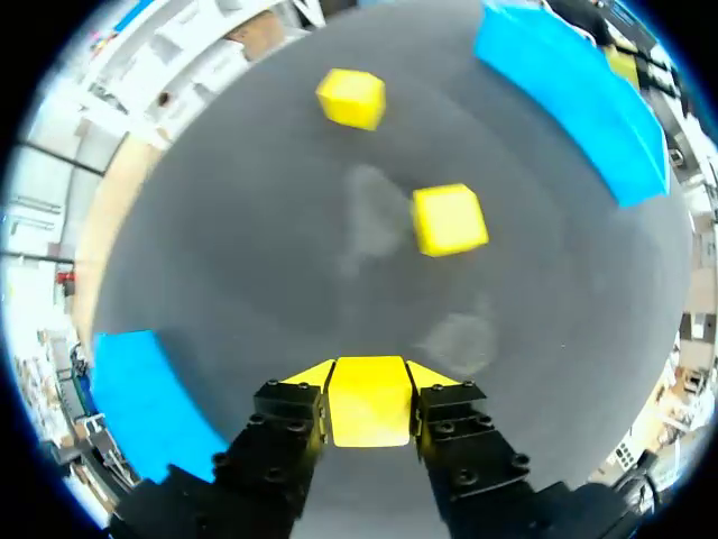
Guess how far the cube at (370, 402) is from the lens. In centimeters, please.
9.1 cm.
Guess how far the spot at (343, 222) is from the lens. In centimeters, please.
15.4 cm.
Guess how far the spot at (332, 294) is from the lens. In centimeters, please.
15.4 cm.
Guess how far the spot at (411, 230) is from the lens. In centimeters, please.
15.1 cm.
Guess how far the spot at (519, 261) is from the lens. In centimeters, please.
14.3 cm.
